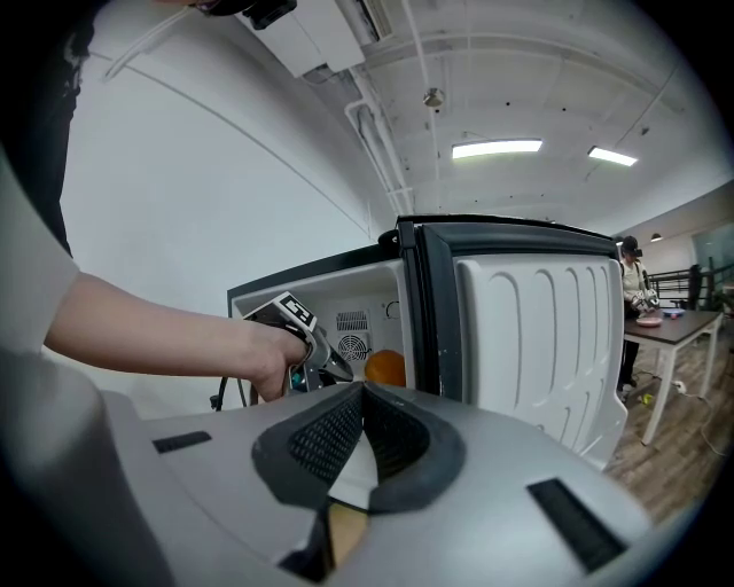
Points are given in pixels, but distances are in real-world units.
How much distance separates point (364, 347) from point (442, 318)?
0.316m

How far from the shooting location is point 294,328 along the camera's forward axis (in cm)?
20.4

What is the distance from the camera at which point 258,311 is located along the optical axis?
0.667 ft

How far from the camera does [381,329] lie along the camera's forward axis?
393mm

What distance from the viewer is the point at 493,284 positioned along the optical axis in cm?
12.8

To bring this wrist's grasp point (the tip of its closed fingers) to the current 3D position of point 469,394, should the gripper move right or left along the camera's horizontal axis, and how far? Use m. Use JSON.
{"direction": "right", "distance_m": 0.085}

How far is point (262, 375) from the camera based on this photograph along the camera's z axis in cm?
14.5

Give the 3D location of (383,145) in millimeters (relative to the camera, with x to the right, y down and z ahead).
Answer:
(167, -1538, 1455)

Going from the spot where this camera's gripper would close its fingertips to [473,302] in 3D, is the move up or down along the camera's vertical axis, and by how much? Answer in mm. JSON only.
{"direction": "up", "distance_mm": 47}

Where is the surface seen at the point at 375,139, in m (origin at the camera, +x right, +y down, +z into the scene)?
(0.080, -1.518, 1.360)

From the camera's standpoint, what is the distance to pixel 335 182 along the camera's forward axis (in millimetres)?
1475

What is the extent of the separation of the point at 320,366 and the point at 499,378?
0.195 m

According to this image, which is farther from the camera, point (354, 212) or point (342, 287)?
point (354, 212)

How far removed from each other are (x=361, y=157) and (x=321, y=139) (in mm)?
1185

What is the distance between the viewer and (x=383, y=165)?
1.697 metres

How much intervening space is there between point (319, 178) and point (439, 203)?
10.915 ft

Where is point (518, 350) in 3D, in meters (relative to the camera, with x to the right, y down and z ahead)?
(0.139, 0.052, 0.124)

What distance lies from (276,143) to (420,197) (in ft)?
10.983

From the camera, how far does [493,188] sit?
285.9 centimetres

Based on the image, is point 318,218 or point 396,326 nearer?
point 396,326

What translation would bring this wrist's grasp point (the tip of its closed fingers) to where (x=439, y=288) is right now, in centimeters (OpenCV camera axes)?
(5.9, -5.7, 1.1)

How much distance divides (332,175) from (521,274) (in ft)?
5.757

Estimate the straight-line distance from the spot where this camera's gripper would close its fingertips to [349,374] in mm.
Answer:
185

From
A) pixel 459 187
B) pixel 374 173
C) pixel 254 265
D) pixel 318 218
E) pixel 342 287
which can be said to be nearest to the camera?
pixel 342 287

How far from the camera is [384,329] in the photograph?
0.390 metres

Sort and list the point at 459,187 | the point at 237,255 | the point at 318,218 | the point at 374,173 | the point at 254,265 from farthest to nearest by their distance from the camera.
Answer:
1. the point at 459,187
2. the point at 374,173
3. the point at 318,218
4. the point at 254,265
5. the point at 237,255

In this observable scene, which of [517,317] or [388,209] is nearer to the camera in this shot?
[517,317]
